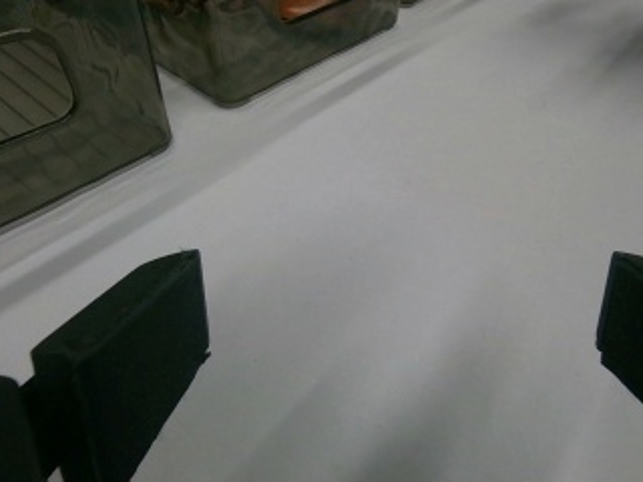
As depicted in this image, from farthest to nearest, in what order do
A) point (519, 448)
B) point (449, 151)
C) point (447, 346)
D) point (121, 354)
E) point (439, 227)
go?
point (449, 151) → point (439, 227) → point (447, 346) → point (519, 448) → point (121, 354)

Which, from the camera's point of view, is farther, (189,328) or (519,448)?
(519,448)

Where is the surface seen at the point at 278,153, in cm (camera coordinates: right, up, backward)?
(-2.0, 4.1, -20.8)

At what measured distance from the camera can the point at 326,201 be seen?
189mm

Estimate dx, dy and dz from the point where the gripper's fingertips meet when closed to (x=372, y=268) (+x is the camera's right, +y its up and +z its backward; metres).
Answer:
(-0.001, -0.003, -0.055)

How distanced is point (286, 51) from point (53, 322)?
16.2 centimetres

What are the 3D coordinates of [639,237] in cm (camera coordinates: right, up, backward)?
(14.2, 0.1, -18.1)

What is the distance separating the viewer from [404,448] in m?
0.125

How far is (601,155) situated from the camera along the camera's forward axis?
217mm

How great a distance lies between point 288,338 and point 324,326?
0.042 ft

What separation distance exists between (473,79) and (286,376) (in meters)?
0.213

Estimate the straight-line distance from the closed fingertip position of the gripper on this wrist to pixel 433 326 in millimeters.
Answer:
49

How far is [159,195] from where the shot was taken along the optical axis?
188 mm

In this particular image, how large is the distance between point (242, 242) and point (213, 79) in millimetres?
91

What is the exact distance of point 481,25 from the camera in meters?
0.308

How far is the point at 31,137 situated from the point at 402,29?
0.234m

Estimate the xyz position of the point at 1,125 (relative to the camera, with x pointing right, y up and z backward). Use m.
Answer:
(-0.138, 0.050, -0.202)

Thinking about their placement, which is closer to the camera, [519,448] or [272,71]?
[519,448]

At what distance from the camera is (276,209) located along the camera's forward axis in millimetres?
185

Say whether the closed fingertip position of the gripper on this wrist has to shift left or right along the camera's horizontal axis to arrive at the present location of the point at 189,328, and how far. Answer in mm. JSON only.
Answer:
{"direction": "left", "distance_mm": 45}

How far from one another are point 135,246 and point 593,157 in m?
0.223

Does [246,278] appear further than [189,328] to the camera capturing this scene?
Yes

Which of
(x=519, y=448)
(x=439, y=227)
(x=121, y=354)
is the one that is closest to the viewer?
(x=121, y=354)

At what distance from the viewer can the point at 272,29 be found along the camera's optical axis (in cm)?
21.2

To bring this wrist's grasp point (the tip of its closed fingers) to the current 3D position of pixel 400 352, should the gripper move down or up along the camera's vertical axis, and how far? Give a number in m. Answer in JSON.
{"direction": "down", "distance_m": 0.030}

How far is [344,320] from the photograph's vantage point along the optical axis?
0.152 metres

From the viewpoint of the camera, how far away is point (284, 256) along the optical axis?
0.170 meters
